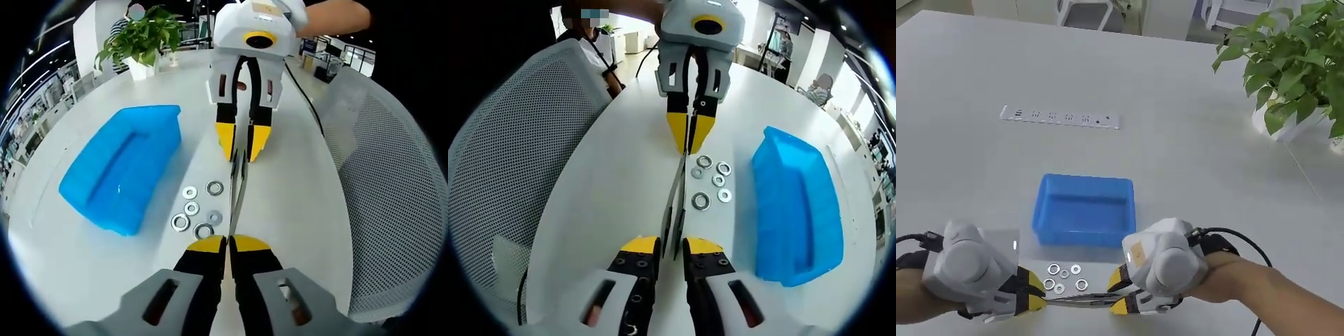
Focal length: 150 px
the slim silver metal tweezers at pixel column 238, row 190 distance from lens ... 158 mm.
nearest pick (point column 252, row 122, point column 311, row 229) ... Point column 311, row 229.
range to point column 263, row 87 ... 142 mm.
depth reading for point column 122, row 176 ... 162 mm.
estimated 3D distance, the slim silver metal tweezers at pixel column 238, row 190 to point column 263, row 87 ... 117 mm.
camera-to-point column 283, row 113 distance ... 271 mm.
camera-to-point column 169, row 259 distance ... 109 mm.
